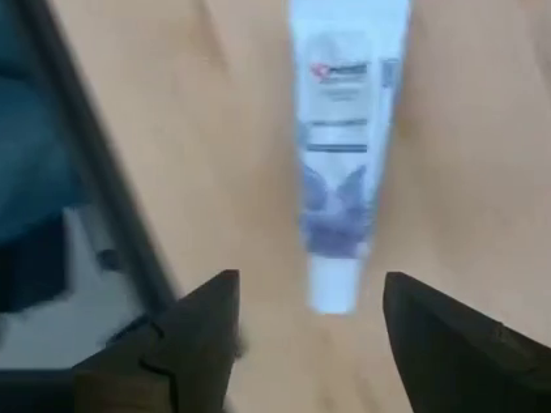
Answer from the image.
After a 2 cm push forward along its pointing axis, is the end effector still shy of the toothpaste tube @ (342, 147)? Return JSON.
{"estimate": true}
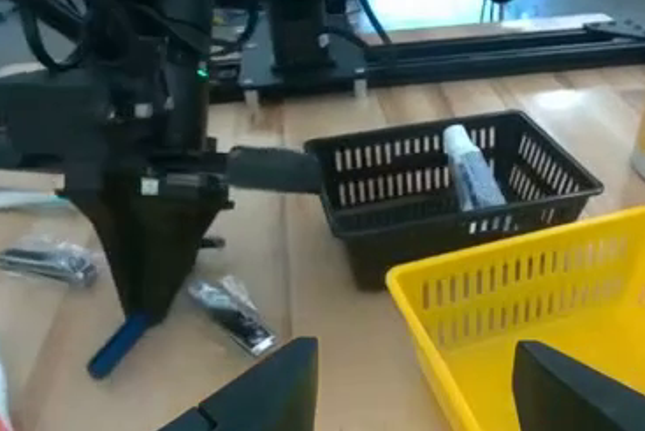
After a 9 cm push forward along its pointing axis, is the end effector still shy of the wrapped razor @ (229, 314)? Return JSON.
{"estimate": true}
